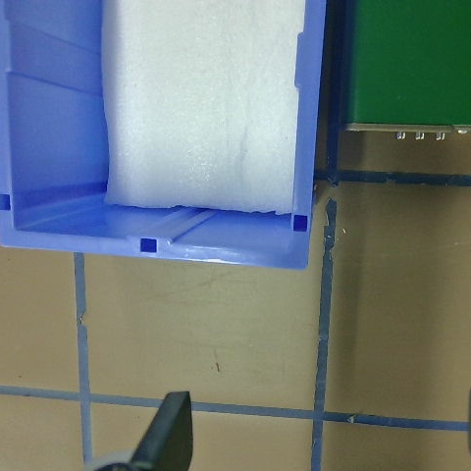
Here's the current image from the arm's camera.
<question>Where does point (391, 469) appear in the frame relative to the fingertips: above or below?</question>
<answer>In the frame, point (391, 469) is below the fingertips.</answer>
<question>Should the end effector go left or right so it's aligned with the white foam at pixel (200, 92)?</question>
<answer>I'd say left.</answer>
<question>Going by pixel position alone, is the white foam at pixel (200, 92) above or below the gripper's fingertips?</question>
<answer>The white foam at pixel (200, 92) appears above the gripper's fingertips in the image.</answer>
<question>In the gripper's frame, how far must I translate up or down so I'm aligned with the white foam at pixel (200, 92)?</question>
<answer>It's 6.1 in up in the gripper's frame.</answer>
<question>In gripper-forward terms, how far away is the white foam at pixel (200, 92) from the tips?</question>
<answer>About 9.4 in, forward only.</answer>
